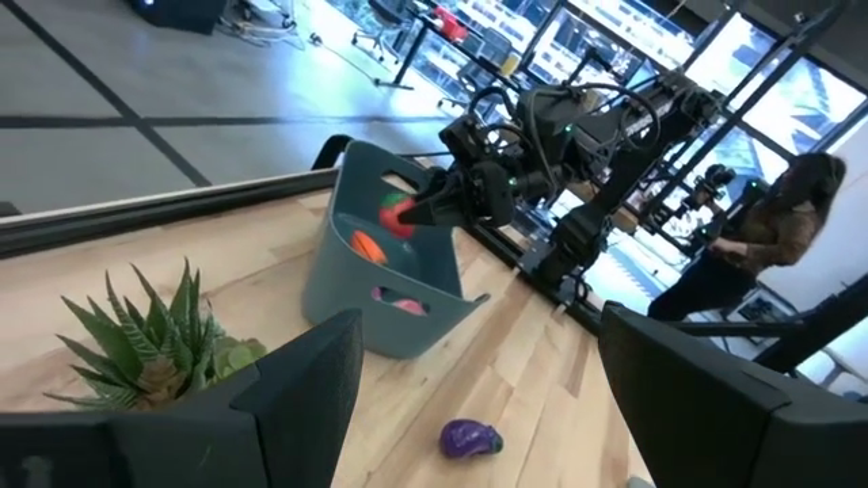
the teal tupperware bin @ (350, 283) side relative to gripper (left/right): left
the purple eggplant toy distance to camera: 423 mm
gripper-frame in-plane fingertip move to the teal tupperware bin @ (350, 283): left: 93 mm, then down: 117 mm
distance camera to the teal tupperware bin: 413 mm
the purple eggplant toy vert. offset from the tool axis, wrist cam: down: 261 mm
